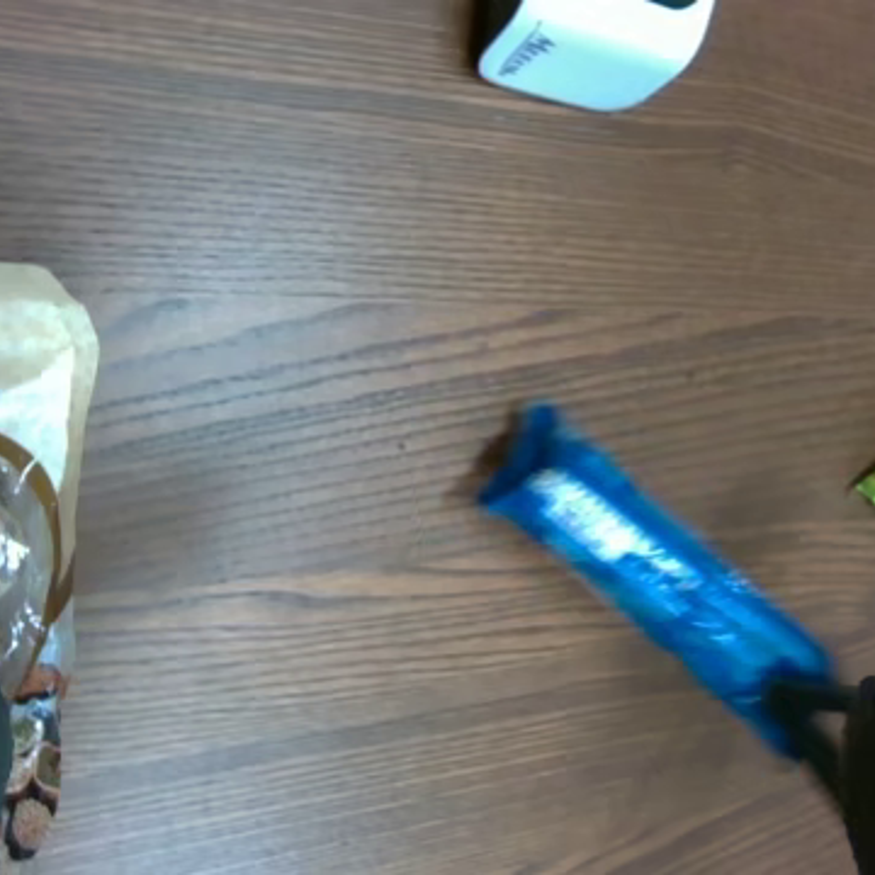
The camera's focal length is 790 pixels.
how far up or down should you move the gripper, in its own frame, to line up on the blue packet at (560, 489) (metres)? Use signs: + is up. -0.101
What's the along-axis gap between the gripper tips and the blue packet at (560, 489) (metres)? 0.233
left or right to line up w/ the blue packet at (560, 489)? right
